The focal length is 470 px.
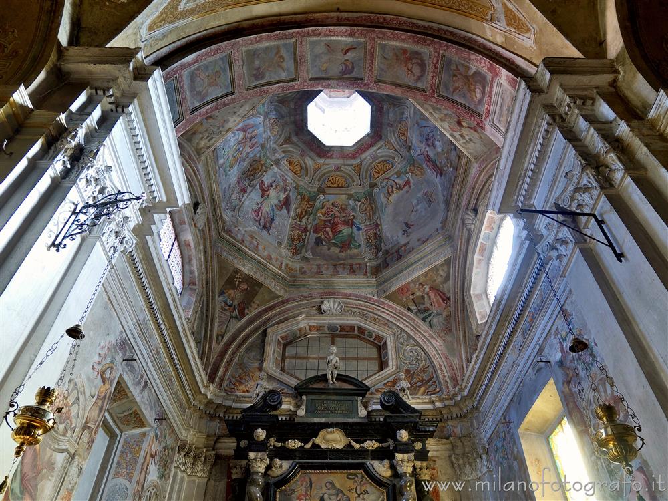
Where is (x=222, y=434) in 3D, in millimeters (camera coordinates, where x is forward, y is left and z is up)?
(10477, 2470, -4087)

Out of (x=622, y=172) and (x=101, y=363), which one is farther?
(x=101, y=363)

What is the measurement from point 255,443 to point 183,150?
20.9 feet

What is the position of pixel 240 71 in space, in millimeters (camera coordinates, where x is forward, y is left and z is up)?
(8070, 1594, 3068)

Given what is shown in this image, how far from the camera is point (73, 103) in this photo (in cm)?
521

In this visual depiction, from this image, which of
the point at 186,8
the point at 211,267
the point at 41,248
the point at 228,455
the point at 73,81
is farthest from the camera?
the point at 211,267

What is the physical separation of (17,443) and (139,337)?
3.46 meters

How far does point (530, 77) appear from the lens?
6336mm

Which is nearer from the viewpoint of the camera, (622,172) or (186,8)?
(622,172)

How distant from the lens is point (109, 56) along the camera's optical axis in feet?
18.9

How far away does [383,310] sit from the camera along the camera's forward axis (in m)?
13.2

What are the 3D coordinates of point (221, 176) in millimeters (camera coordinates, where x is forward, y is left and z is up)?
(12406, 2960, 1941)

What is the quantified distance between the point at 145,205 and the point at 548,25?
600 cm

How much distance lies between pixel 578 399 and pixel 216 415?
7691mm

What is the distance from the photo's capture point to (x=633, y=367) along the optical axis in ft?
14.5

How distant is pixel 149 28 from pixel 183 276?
617 cm

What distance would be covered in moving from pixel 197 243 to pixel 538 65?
8.25 meters

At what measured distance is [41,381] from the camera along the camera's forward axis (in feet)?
14.9

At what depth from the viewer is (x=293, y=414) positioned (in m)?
10.3

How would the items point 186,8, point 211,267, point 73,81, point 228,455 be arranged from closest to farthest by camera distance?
point 73,81 → point 186,8 → point 228,455 → point 211,267

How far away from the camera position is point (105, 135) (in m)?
5.34

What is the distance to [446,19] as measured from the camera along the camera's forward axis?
752 cm

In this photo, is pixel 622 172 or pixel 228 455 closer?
pixel 622 172
